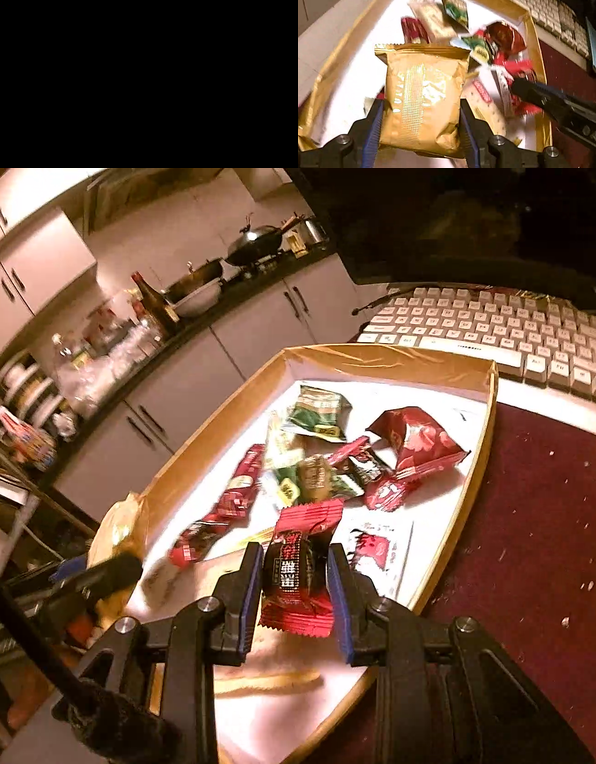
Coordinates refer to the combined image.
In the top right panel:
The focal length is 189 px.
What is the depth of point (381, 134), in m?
0.096
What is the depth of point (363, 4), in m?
1.257
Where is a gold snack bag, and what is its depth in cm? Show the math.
Location: (423, 97)
Edges: (385, 97), (459, 102)
Size in pixels = sqrt((459 - 385)**2 + (102 - 97)**2) = 74 px
Real size ~ 4.3 cm
Distance from the camera = focal length * real size / size in pixels = 189 * 4.3 / 74 = 11.0 cm
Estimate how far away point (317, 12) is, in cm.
103.6
